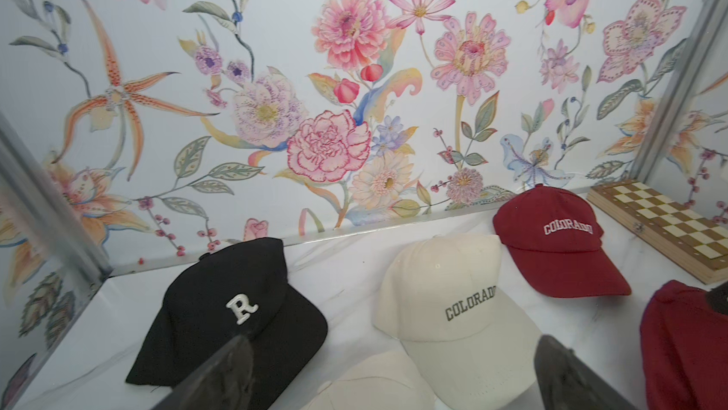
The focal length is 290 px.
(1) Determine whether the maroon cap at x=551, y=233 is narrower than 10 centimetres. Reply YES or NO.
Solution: NO
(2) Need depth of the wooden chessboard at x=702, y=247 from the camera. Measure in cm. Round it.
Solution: 48 centimetres
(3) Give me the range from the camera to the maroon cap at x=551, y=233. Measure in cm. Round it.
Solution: 48 centimetres
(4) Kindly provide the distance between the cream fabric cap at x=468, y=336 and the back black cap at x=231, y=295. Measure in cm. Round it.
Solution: 31 centimetres
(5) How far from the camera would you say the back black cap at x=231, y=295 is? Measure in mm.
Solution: 370 millimetres
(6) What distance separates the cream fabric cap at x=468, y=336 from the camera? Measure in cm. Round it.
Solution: 37 centimetres
